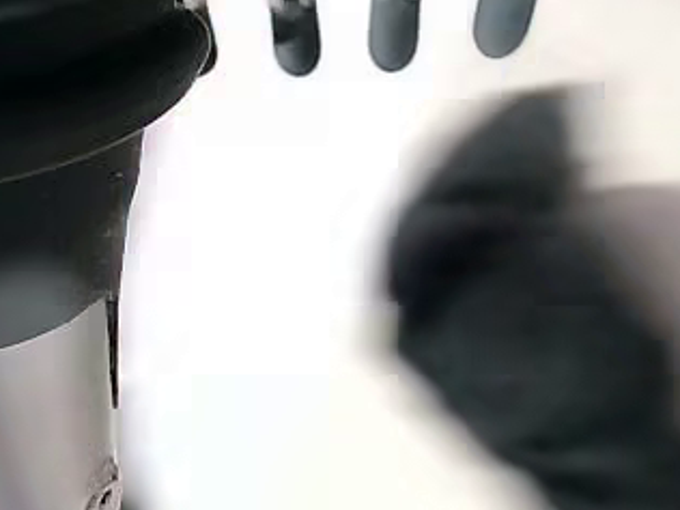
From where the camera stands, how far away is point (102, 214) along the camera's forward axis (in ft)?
0.26

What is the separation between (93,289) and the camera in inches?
3.49

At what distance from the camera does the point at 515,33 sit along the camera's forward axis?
6.78 inches

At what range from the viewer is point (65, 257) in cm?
7.8

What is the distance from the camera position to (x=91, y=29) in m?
0.06

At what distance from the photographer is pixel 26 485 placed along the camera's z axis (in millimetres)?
102

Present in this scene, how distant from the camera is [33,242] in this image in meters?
0.07
